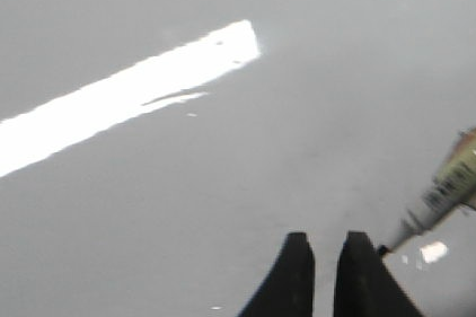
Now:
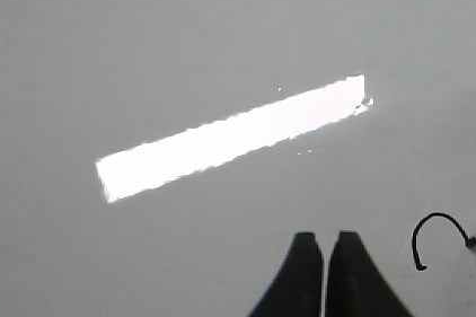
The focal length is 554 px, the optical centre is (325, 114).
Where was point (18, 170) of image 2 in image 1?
out of view
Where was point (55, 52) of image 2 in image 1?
out of view
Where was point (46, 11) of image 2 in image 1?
out of view
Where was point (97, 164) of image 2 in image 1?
out of view
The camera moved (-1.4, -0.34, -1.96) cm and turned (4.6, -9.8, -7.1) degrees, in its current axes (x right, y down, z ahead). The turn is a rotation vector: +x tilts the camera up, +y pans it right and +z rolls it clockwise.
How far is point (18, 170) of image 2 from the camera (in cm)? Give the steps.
Same point in image 1: out of view, so can't triangulate
Estimated depth ≈ 29.3 cm
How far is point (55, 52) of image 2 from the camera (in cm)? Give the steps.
Same point in image 1: out of view, so can't triangulate
Estimated depth ≈ 33.6 cm
